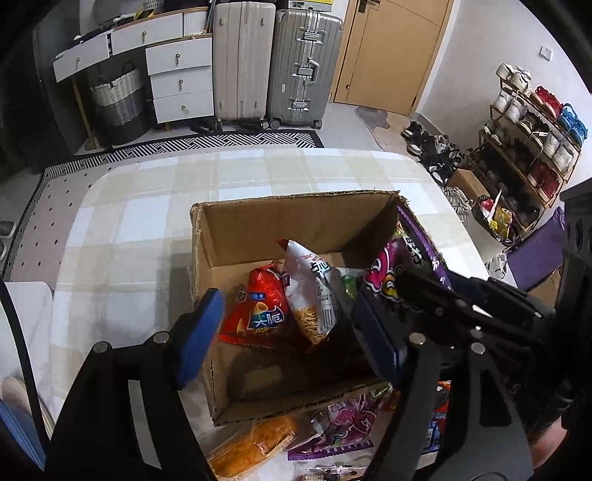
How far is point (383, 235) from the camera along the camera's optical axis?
0.796ft

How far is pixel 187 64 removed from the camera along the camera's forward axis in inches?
35.11

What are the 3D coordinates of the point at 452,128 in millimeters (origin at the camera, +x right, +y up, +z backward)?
(1657, 1061, -1692)

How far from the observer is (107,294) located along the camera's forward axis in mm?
206

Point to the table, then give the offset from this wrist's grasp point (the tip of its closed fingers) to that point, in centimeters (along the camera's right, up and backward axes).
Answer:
(148, 207), offset (-20.9, 7.3, -16.0)

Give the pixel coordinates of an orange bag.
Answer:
[252, 444]

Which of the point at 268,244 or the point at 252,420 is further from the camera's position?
the point at 268,244

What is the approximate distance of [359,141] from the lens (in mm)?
1455

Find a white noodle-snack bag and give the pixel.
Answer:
(315, 292)

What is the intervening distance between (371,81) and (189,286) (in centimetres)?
226.2

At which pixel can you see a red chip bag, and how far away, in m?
(259,315), 0.182 m

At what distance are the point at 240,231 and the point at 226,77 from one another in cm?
124.6

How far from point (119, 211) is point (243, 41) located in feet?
3.743

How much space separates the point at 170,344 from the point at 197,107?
56.99 inches

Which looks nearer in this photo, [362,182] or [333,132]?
[362,182]

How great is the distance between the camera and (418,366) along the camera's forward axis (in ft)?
0.180

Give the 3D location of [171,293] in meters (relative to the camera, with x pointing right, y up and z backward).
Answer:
(-0.133, -0.069, -0.226)

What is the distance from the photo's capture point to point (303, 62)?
1.027 m

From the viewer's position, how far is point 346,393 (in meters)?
0.110

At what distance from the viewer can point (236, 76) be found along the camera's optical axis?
1.038 meters

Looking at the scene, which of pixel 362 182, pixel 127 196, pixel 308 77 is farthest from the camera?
pixel 308 77

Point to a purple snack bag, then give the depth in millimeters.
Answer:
(392,266), 183 millimeters

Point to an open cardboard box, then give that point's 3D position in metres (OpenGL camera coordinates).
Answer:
[296,200], at (0.006, 0.028, -0.191)
